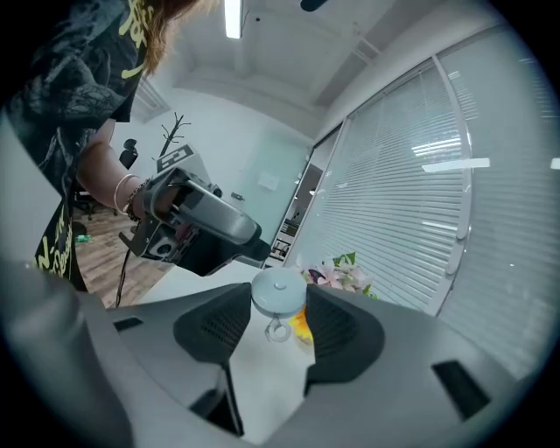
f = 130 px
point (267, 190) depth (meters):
1.995
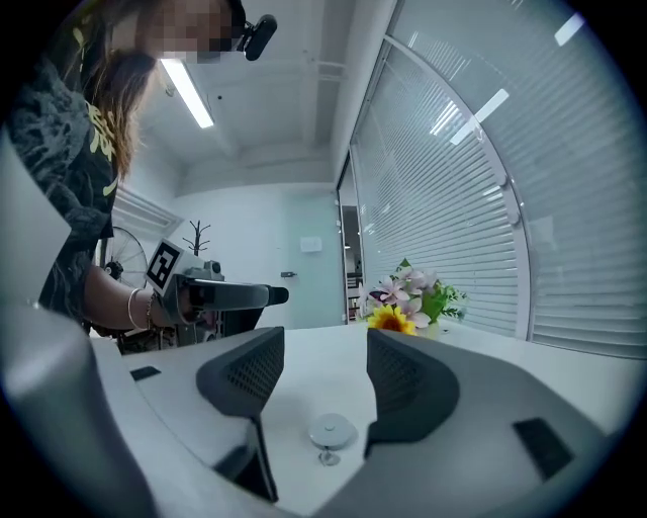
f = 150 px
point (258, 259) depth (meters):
2.108
